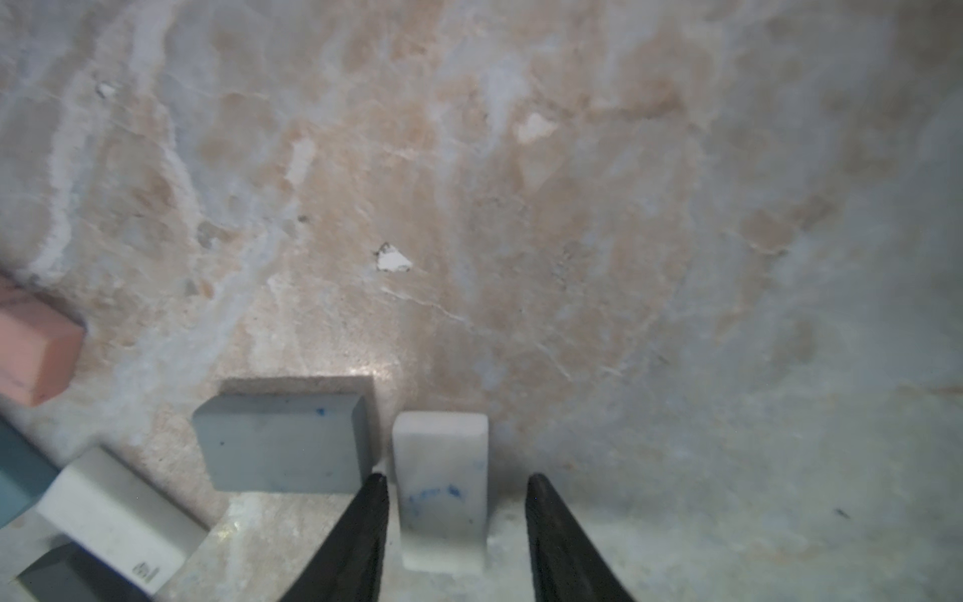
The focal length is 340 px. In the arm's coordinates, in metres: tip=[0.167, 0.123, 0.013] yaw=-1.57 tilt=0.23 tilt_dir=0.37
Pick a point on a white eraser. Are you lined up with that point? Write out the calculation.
White eraser: at (439, 442)
Spot straight below the gripper: (461, 493)
Error right in the image: about -0.006 m
Error up in the image: about 0.017 m
Image right, in the arm's axes = (cos(yaw), sin(yaw)) = (cos(-1.57), sin(-1.57)) = (0.001, -1.000)
Image up, in the arm's axes = (-sin(yaw), cos(yaw)) = (1.000, 0.001)
Move = error right * image right + error up * image up = -0.006 * (0.001, -1.000) + 0.017 * (1.000, 0.001) = (0.017, 0.006) m
Goal = tip + move = (0.167, 0.123) + (0.017, 0.006) = (0.184, 0.129) m
Distance to move = sqrt(0.017^2 + 0.006^2) = 0.018 m
Lined up (within 0.02 m)? 0.018 < 0.02, so yes
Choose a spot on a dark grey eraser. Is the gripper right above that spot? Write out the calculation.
Dark grey eraser: at (282, 444)
Spot straight below the gripper: (461, 493)
Error right in the image: about -0.047 m
Error up in the image: about 0.016 m
Image right, in the arm's axes = (cos(yaw), sin(yaw)) = (cos(-1.57), sin(-1.57)) = (0.001, -1.000)
Image up, in the arm's axes = (-sin(yaw), cos(yaw)) = (1.000, 0.001)
Move = error right * image right + error up * image up = -0.047 * (0.001, -1.000) + 0.016 * (1.000, 0.001) = (0.016, 0.047) m
Goal = tip + move = (0.167, 0.123) + (0.016, 0.047) = (0.183, 0.170) m
Distance to move = sqrt(0.016^2 + 0.047^2) = 0.050 m
Lined up (within 0.02 m)? 0.050 >= 0.02, so no
